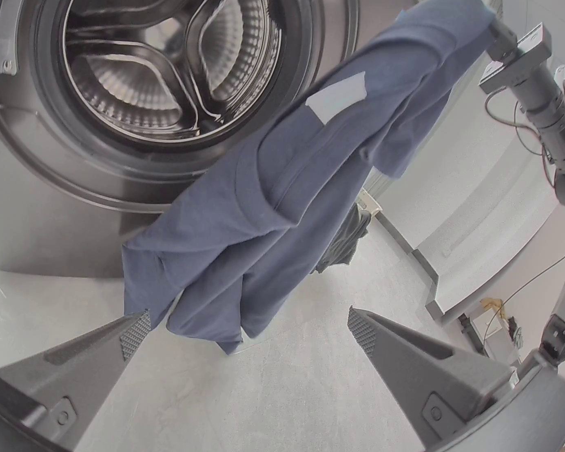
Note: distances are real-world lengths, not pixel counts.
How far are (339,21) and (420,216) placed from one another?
7.587 ft

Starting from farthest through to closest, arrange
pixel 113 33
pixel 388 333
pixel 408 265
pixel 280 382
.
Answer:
pixel 408 265, pixel 280 382, pixel 113 33, pixel 388 333

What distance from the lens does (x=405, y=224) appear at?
216.2cm

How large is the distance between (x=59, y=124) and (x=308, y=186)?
0.26 meters

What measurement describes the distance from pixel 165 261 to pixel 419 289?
2.05 meters

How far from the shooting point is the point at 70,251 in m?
0.25

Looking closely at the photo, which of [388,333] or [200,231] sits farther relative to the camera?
[200,231]

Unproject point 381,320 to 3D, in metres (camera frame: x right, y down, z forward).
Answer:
(0.045, 0.042, 0.089)

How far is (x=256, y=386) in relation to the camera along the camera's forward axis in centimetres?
42.6

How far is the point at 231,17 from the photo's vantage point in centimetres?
32.2

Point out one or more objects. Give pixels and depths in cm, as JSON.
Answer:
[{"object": "shirt", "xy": [293, 197], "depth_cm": 14.9}]

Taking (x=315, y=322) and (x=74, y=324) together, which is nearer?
(x=74, y=324)

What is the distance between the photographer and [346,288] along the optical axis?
0.97m

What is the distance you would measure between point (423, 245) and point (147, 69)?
266.5 cm

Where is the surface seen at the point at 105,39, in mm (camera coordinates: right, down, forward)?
(-336, -372, 228)

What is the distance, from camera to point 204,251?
7.52 inches

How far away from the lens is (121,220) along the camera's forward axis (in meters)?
0.27

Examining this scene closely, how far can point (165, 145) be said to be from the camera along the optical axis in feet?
0.90
